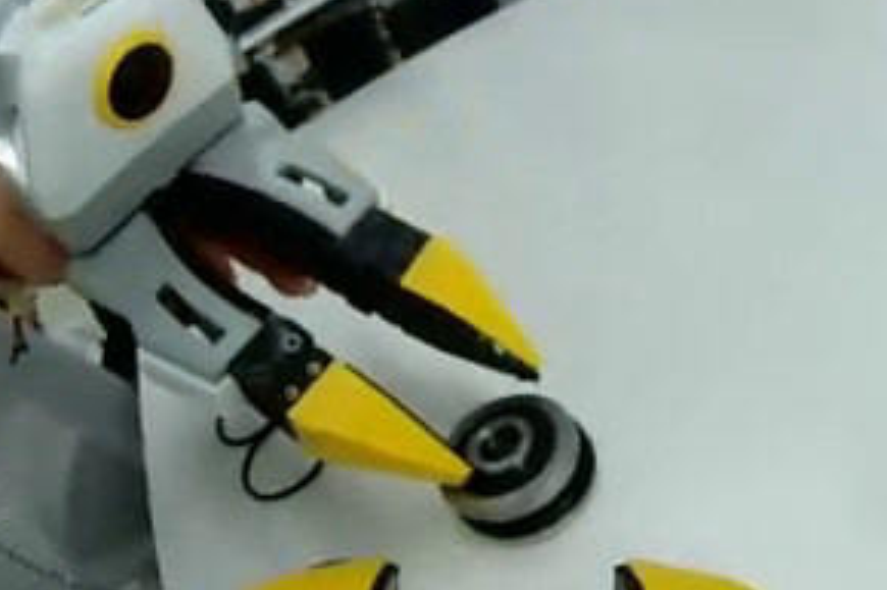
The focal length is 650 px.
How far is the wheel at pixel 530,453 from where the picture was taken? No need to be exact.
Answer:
About 16cm.
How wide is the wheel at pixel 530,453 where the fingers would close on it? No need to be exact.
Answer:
4cm
